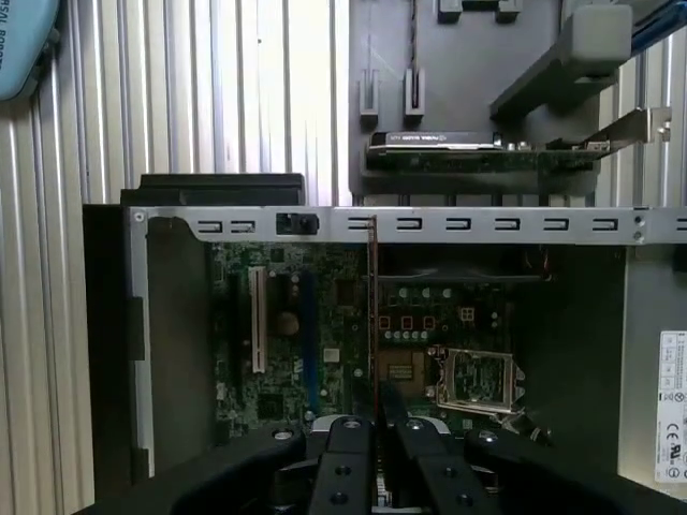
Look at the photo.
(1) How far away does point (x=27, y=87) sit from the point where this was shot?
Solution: About 0.350 metres.
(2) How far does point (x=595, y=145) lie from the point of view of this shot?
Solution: About 0.276 metres.
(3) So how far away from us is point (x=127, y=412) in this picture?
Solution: About 0.205 metres.
